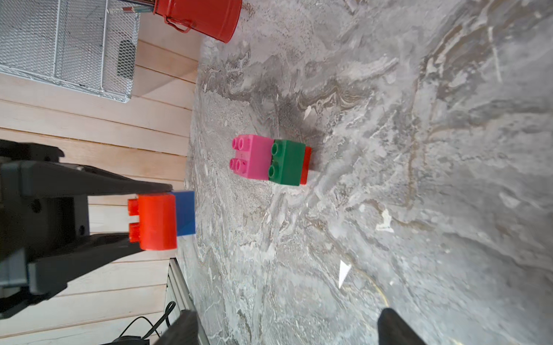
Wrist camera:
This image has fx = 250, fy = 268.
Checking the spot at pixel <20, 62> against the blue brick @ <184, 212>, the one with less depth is the blue brick @ <184, 212>.
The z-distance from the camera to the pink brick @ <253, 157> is 7.6 inches.
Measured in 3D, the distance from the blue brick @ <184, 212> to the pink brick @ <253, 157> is 2.4 inches.
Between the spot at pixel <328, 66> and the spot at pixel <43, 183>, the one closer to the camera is the spot at pixel <43, 183>.
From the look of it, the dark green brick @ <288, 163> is 7.6 inches from the camera.
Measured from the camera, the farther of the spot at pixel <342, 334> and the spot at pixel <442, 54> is the spot at pixel <342, 334>.
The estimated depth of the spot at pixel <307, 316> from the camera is 7.9 inches.
